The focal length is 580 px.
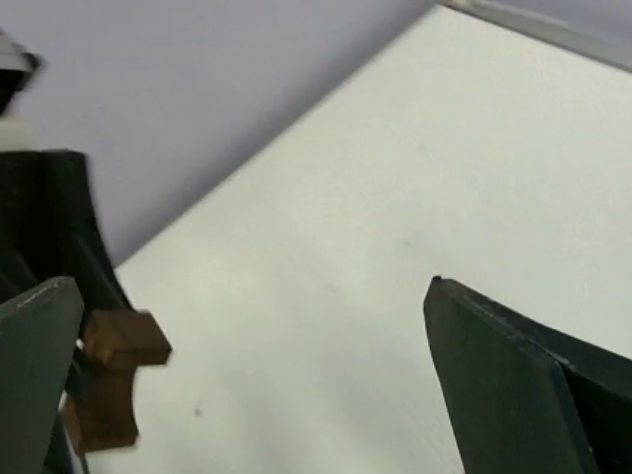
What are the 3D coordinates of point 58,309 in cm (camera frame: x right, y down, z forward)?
(-5.9, 1.7, 12.9)

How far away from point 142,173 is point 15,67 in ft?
1.735

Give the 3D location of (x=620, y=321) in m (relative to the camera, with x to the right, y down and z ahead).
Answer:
(0.234, 0.064, 0.480)

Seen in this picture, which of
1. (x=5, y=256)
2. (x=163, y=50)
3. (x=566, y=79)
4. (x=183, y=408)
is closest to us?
(x=5, y=256)

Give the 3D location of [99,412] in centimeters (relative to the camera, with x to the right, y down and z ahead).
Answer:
(-9.7, 7.9, 25.4)

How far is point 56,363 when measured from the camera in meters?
0.128

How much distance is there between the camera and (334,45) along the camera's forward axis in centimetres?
82.4

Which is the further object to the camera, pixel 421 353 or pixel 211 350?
pixel 211 350

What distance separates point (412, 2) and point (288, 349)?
54.7 centimetres

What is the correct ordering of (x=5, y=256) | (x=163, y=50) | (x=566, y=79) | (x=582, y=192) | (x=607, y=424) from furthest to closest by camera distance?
(x=163, y=50) > (x=566, y=79) > (x=582, y=192) > (x=5, y=256) > (x=607, y=424)

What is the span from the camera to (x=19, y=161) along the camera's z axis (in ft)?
0.929

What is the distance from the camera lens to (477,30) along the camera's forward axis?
0.761 m

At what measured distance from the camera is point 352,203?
0.674 meters

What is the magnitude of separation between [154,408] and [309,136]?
39.2 cm

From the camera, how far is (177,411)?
605 mm

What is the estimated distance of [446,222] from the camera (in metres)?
0.603

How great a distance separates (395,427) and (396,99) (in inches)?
16.35

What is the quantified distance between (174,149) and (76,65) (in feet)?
0.586

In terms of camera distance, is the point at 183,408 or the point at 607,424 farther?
the point at 183,408

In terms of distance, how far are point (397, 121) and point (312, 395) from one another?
0.350 metres

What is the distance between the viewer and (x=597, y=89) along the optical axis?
2.037ft

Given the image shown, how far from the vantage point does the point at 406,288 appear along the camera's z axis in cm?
57.6

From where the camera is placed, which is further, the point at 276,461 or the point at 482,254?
the point at 482,254
